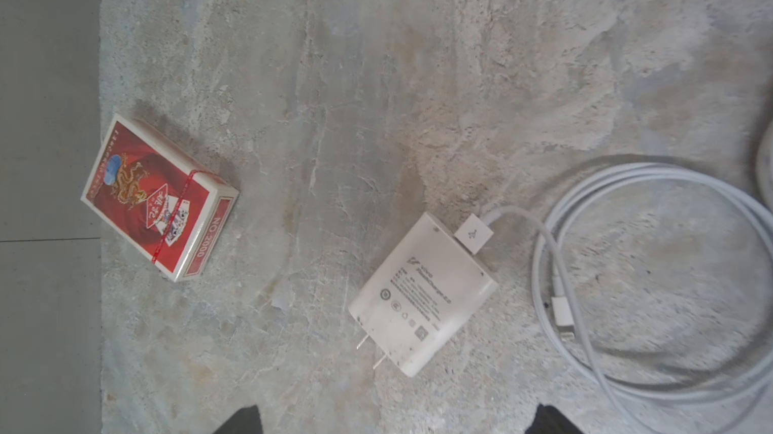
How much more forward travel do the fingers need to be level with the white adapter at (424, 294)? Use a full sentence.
The remaining forward travel before the fingers are even with the white adapter at (424, 294) is 61 millimetres.
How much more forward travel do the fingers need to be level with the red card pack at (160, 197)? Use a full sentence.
The remaining forward travel before the fingers are even with the red card pack at (160, 197) is 121 millimetres.
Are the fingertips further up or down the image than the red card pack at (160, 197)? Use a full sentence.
The fingertips are further down in the image.
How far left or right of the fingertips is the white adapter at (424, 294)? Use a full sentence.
The left/right gap between the gripper fingers and the white adapter at (424, 294) measures 11 millimetres to the right.
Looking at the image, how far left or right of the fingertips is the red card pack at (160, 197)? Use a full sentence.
The side offset from the fingertips to the red card pack at (160, 197) works out to 139 millimetres to the left.
